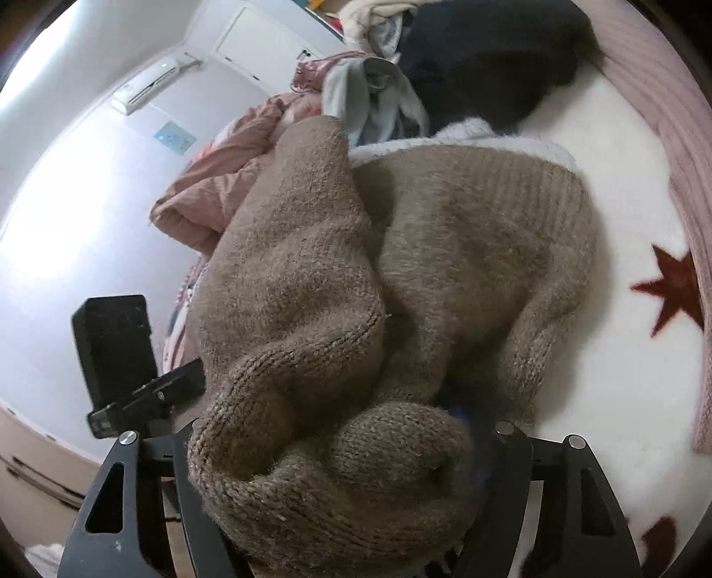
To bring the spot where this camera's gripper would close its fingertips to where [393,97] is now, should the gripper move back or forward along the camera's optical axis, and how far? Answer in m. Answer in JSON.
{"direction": "forward", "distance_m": 0.097}

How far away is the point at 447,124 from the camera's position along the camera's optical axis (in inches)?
8.16

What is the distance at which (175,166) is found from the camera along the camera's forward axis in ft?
6.709

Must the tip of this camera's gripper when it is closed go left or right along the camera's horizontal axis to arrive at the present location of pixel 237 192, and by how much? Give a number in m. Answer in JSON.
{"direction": "left", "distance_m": 0.333}

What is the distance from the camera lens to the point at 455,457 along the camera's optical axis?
6.0 centimetres

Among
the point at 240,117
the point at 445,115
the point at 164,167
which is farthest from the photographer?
the point at 164,167

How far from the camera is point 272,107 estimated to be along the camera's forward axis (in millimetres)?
853

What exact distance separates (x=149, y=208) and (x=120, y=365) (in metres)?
2.540

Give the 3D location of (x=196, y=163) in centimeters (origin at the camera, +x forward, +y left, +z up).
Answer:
(70.1, 50.0, 44.7)

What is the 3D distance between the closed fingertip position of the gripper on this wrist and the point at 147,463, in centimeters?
9.9

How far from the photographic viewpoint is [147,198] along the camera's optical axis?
73.43 inches

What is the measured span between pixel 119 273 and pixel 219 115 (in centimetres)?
203.9

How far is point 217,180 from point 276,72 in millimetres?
2981

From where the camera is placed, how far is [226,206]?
0.697 meters

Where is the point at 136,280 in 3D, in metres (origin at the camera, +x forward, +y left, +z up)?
(1.812, 1.830, 0.183)

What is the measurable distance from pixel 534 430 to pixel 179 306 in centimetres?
111.3

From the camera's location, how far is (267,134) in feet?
2.799

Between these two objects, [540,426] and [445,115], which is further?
[445,115]

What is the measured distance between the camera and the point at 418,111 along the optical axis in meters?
0.224

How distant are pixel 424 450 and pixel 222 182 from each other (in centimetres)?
86.5

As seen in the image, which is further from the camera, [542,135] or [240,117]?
[240,117]

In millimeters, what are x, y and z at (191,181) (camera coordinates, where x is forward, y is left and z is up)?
(686, 494, 373)

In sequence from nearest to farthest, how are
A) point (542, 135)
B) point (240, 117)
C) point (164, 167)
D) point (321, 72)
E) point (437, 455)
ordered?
point (437, 455)
point (542, 135)
point (321, 72)
point (240, 117)
point (164, 167)

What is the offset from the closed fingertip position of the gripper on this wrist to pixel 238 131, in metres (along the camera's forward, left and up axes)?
(0.629, 0.389, 0.628)

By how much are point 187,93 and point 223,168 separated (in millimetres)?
2744

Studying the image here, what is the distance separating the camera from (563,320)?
8.7cm

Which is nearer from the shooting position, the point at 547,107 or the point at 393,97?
the point at 547,107
